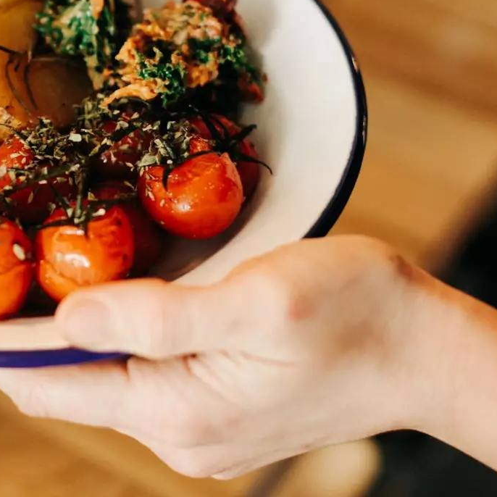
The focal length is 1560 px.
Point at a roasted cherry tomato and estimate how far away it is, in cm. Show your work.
Location: (193, 195)
Edge pixels: (139, 199), (243, 191)
Size in pixels = sqrt((243 - 139)^2 + (199 - 191)^2) = 104 px
Real size: about 3.2 cm
Depth = focal length * real size / size in pixels = 1560 * 3.2 / 104 = 48.0 cm
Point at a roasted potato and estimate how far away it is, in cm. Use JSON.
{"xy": [4, 80], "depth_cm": 49.9}
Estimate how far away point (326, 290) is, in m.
0.463
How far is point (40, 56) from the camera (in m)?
0.518
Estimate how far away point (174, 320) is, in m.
0.440
